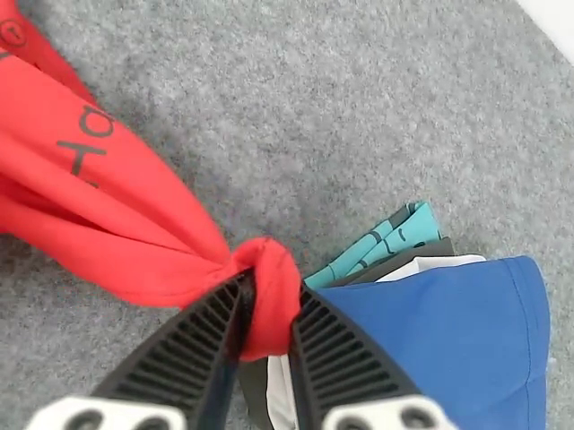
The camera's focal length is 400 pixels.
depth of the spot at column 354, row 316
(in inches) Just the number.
8.1
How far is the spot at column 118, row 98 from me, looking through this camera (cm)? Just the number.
22.1
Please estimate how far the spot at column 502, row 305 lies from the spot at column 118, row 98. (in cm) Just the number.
25.0
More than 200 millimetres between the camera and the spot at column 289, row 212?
Yes
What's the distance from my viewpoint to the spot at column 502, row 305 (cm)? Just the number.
24.2
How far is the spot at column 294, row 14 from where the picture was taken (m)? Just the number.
0.273
